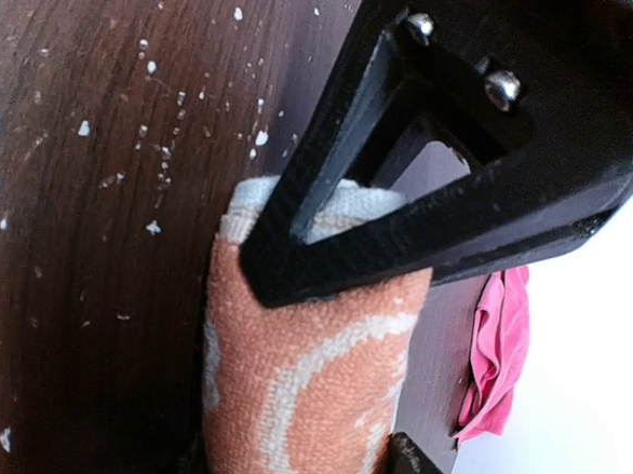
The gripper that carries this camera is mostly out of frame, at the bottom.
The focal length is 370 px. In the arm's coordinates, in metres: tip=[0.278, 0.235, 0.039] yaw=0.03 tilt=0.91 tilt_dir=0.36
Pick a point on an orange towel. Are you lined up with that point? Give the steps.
Orange towel: at (302, 378)
Going straight down, the gripper lands at: (298, 452)
Gap right in the picture ≈ -0.013 m
Gap up in the picture ≈ 0.033 m
Picture right, in the arm's axes = (cos(yaw), sin(yaw)) = (cos(0.03), sin(0.03)) = (1.000, 0.030)
Picture up, in the arm's axes = (-sin(yaw), cos(yaw)) = (-0.030, 1.000)
Move = gap right × picture right + gap up × picture up = -0.013 × (1.000, 0.030) + 0.033 × (-0.030, 1.000) = (-0.014, 0.033) m
Goal = tip + move = (0.278, 0.235) + (-0.014, 0.033) = (0.264, 0.268) m
Distance to move = √((-0.014)² + 0.033²) = 0.036 m
Lined up (within 0.02 m)? 0.036 ≥ 0.02, so no
